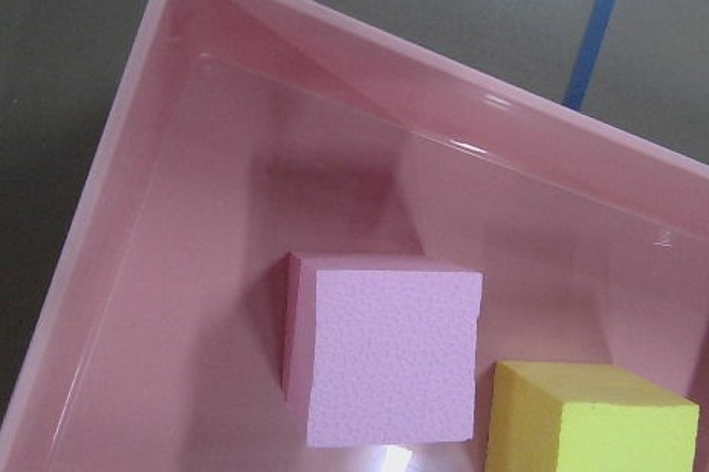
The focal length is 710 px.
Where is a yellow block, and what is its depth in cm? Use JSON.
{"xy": [590, 449], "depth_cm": 27.4}
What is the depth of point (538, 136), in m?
0.26
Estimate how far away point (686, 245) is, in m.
0.35
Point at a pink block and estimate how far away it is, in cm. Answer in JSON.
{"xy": [379, 364], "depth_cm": 24.7}
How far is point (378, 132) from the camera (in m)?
0.31
